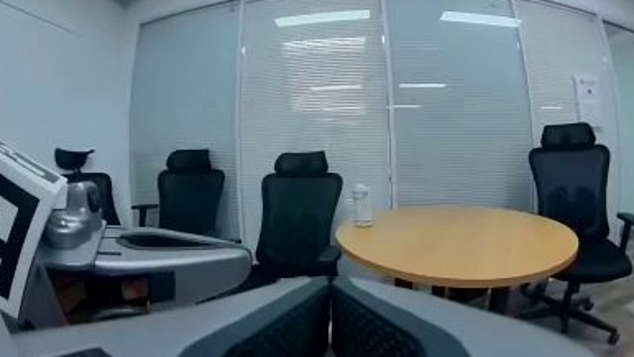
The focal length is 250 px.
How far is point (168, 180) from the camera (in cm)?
163.5
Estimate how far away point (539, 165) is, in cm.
130.2
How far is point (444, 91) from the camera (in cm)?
162.7
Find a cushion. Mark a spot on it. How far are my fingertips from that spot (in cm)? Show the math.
Where the fingertips would meet: at (318, 274), depth ≈ 10.7 cm
Cushion: at (291, 163), depth ≈ 157.8 cm
Forward = object depth - fingertip depth = 157.8 - 10.7 = 147.1 cm
Right of the fingertips ≈ -26.7 cm
Down from the fingertips ≈ -1.8 cm
Distance = √(forward² + right² + down²) = √(147.1² + (-26.7)² + (-1.8)²) = 149.5 cm
